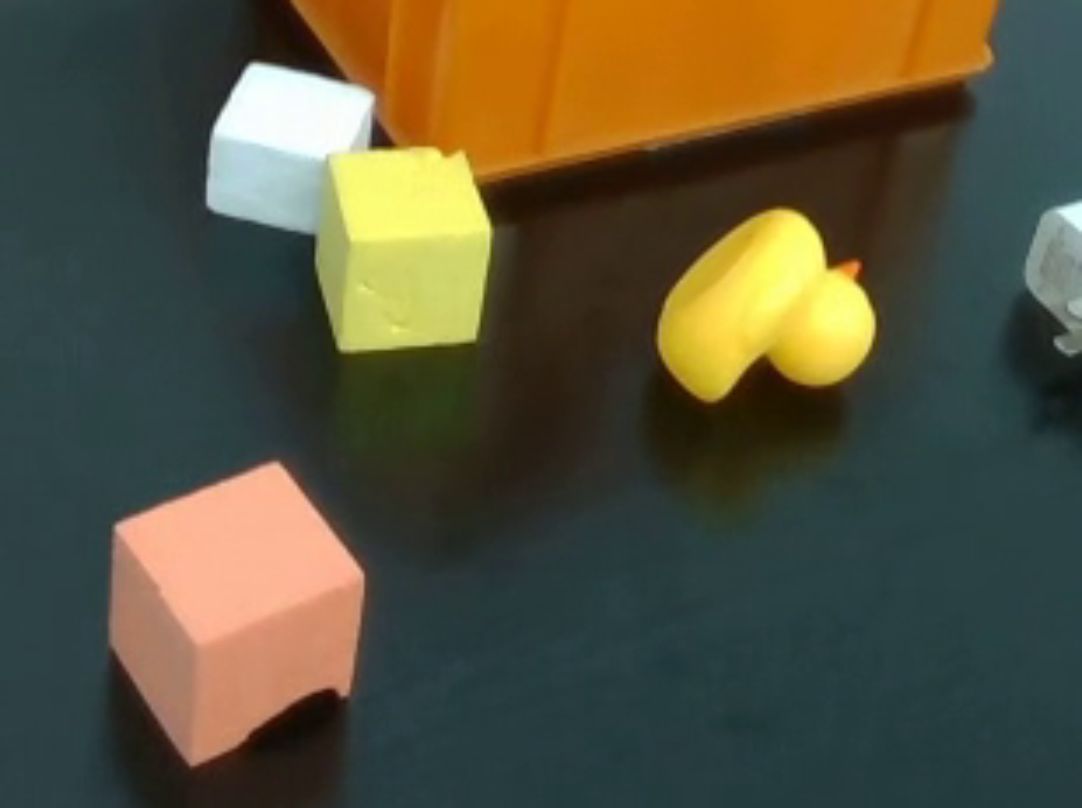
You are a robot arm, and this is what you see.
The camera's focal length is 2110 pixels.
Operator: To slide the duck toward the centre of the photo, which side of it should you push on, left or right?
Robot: Right.
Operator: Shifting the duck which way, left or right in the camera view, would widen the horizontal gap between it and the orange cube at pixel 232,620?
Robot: Right.
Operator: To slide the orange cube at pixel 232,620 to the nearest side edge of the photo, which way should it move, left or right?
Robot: Left.
